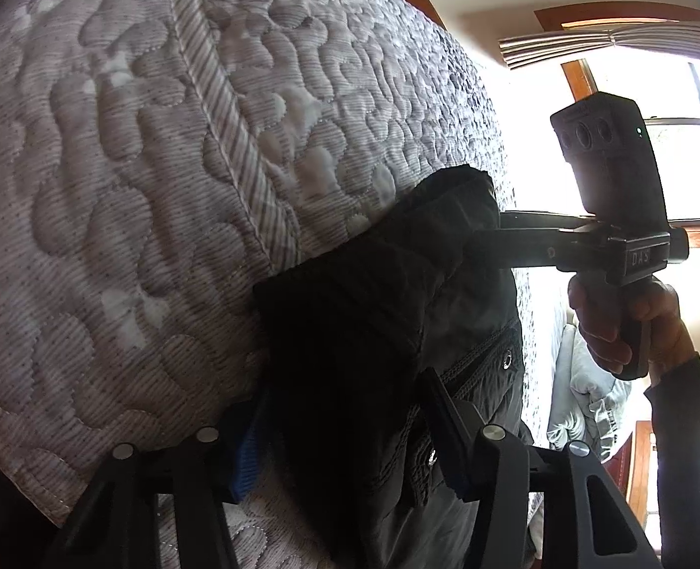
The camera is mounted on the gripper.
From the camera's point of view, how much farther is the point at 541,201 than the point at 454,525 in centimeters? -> 83.2
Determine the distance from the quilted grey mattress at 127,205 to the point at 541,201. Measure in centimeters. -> 124.8
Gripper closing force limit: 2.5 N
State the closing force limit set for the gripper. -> 2.5 N
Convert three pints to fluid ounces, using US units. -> 48 fluid ounces
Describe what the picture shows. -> A black garment lies on a grey quilted bed while a person's hand holds a black gripper device against it, with another gripper's jaws in the foreground and a bright window behind.
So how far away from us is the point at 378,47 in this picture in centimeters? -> 17.3
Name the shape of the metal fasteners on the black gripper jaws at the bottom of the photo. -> Round
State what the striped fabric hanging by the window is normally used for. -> It is normally used to cover a window and block light or give privacy.
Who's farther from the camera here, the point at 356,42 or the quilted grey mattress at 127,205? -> point at 356,42
